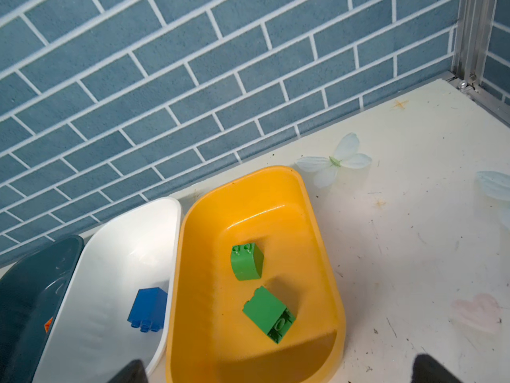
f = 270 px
Q: left or right of the gripper, the small blue brick at pixel (148, 307)?
A: left
Q: left or right of the gripper, the yellow plastic tub at pixel (231, 372)?
A: left
Q: Looking at the image, does the white tub at pixel (127, 256) sit to the right of the end effector?
A: no
Q: How far is the small blue brick at pixel (148, 307) in front of your fingers, counting only the gripper's forward direction in cm? Number only.
A: 18.6
Q: Up or down in my own frame, to aim at the yellow plastic tub at pixel (231, 372)?
A: down
Q: Estimate depth: the yellow plastic tub at pixel (231, 372). Give it in cm. Number only.
A: 28.1
